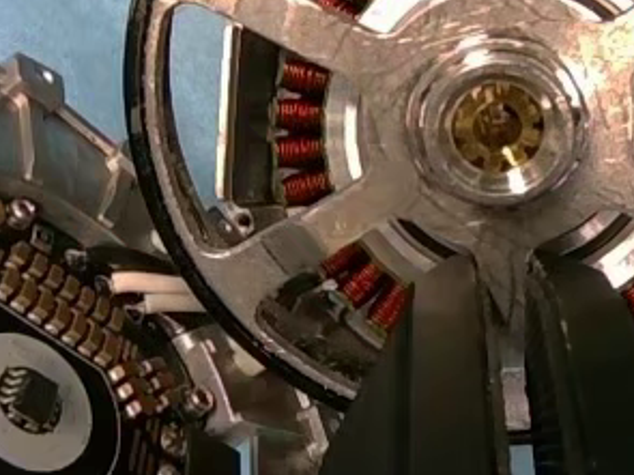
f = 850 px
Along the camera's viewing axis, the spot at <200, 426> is 108mm out.
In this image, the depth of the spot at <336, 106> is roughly 114mm.
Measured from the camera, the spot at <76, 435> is 97mm away.
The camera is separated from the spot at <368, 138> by 91mm.
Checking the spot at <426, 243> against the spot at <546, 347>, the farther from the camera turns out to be the spot at <426, 243>.
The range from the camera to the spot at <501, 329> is 99mm.
